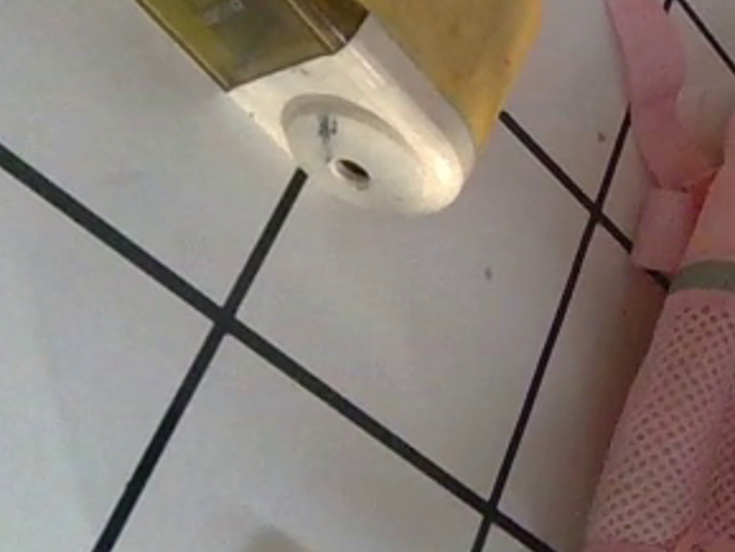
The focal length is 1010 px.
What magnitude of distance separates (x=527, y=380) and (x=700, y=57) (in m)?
0.152

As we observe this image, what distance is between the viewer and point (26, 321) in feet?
0.659

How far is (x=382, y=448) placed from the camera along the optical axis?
0.258m

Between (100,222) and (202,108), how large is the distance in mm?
36

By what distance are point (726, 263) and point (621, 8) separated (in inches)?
3.99

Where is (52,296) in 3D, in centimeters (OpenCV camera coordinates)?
(-6.3, 0.4, 20.4)

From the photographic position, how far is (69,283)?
207 millimetres

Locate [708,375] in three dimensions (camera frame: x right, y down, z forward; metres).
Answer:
(0.091, 0.026, 0.271)

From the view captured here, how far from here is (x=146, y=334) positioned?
0.218 metres

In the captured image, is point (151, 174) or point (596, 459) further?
point (596, 459)

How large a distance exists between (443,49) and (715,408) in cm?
12.7

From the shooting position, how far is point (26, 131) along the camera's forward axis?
0.662ft

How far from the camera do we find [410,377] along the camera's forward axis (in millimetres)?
266

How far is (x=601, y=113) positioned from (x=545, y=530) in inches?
5.14

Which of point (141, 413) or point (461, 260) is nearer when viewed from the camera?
point (141, 413)

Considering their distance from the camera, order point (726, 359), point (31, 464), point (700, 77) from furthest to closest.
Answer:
point (700, 77), point (726, 359), point (31, 464)

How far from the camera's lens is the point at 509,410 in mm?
289

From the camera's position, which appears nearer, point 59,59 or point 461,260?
point 59,59

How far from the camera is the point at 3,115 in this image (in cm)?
19.9

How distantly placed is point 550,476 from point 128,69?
16.8 centimetres

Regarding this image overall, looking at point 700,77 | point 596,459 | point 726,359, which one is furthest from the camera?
point 700,77

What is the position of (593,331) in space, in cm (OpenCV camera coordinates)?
(7.0, 1.7, 31.5)

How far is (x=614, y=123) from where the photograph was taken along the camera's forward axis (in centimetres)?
32.9
